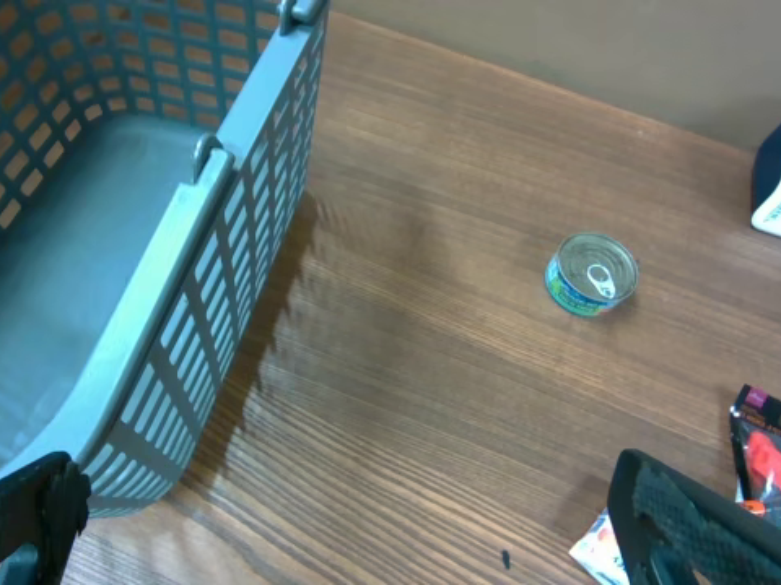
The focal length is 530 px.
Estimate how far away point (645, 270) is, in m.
0.523
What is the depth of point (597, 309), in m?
0.477
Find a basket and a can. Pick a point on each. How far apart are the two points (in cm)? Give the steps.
Basket: pixel (70, 135), depth ≈ 50.5 cm
Can: pixel (594, 268), depth ≈ 48.3 cm
Difference across the image ≈ 51.1 cm
Depth difference = 50.5 − 48.3 = 2.2 cm
Distance = √(difference across the image² + depth difference²) = √(51.1² + 2.2²) = 51.1 cm
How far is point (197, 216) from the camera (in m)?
0.184
